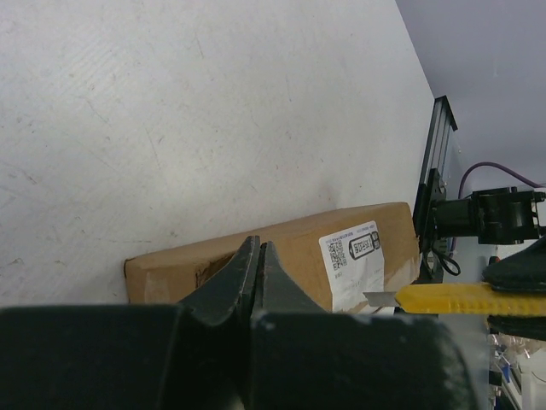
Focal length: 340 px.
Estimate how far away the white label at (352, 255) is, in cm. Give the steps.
True span ≈ 4.7 cm
Edges: (347, 229), (361, 301)
Apparent span = √((361 - 347)² + (301 - 229)²) = 73 px
Depth = focal length × true span / apparent span = 340 × 4.7 / 73 = 21.9 cm
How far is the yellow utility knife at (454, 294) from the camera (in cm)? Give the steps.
True span ≈ 1.5 cm
Edges: (454, 312), (455, 283)
Apparent span = √((455 - 454)² + (312 - 283)²) = 29 px
Depth = focal length × true span / apparent span = 340 × 1.5 / 29 = 17.6 cm
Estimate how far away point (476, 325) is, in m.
0.726
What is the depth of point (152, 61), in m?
0.212
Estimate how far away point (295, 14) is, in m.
0.336
